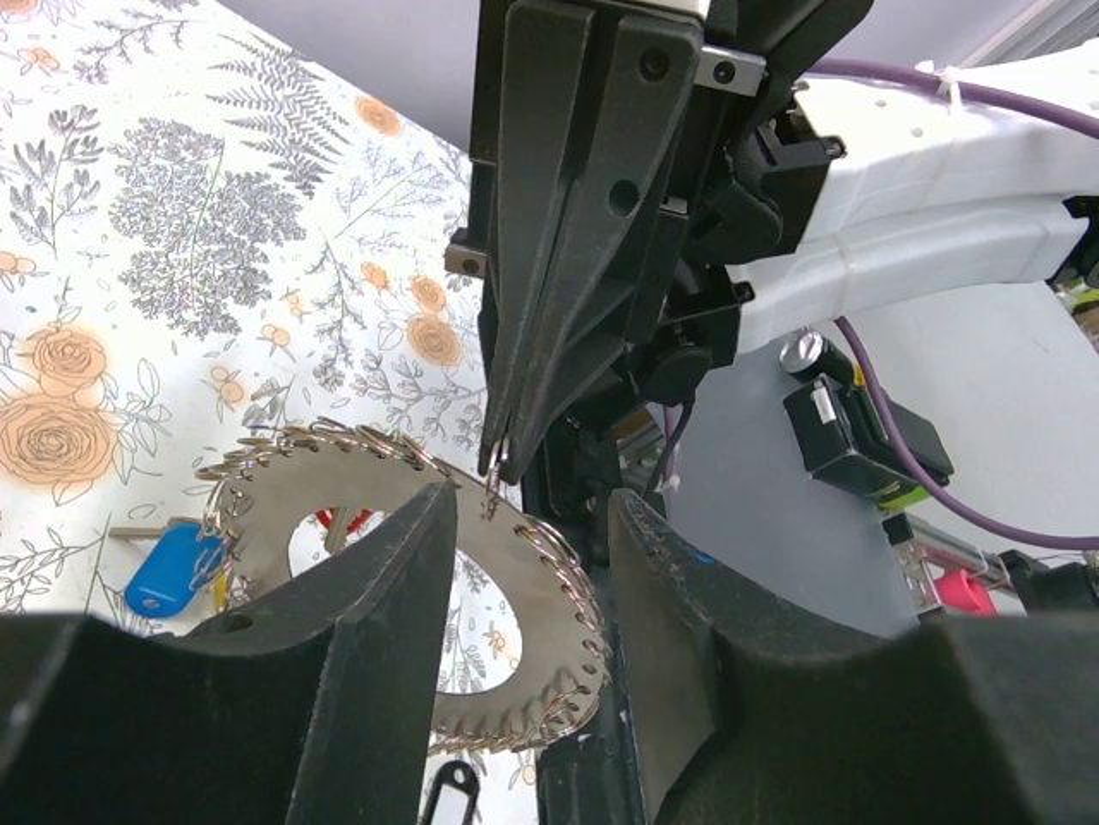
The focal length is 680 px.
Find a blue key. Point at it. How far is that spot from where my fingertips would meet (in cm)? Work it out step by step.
Where the fingertips would meet: at (529, 500), depth ≈ 14.9 cm
Blue key: at (181, 562), depth ≈ 26.0 cm
Forward = object depth - fingertip depth = 26.0 - 14.9 = 11.1 cm
Right of the fingertips ≈ -13.7 cm
Down from the fingertips ≈ 3.8 cm
Straight-line distance = √(forward² + right² + down²) = √(11.1² + (-13.7)² + 3.8²) = 18.0 cm
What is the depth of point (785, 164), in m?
0.29
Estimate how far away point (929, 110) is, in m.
0.31
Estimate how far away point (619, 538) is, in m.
0.12
